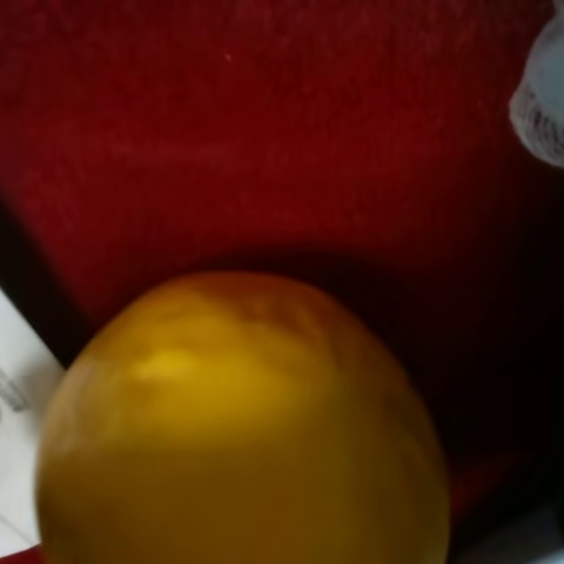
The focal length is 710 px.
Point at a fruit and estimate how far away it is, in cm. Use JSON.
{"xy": [243, 424], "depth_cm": 9.8}
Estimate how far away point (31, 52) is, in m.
0.120
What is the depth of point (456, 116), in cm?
12.6
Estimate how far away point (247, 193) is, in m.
0.131
